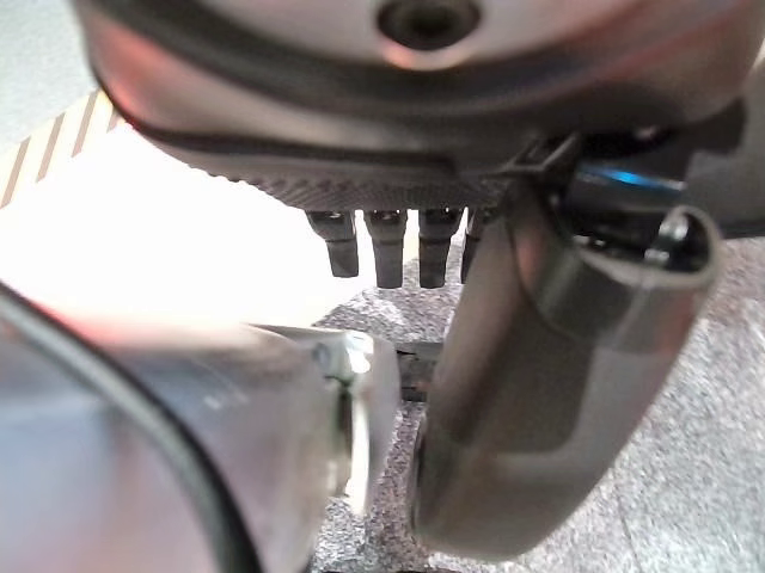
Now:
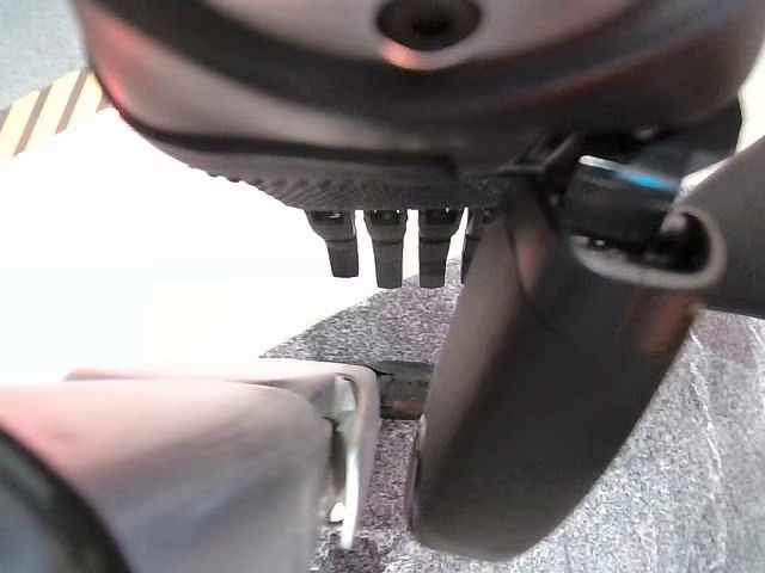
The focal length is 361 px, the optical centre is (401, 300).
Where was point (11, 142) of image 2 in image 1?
[32, 170]
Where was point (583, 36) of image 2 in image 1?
on the gripper
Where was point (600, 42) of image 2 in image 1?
on the gripper
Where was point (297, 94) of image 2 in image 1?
on the gripper
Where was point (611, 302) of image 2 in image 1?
on the gripper
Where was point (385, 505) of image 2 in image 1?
hidden
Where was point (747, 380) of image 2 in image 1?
out of view
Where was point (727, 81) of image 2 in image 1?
on the gripper
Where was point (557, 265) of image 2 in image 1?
on the gripper
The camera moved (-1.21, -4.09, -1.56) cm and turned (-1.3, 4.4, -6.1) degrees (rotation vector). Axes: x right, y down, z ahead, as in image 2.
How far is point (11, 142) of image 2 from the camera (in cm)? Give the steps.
Same point in image 1: (32, 170)
Lens distortion: too large to triangulate
Depth by eye ≈ 49.6 cm
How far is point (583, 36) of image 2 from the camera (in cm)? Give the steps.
Same point in image 1: it moves with the camera, so can't triangulate
Depth by eye ≈ 4.2 cm
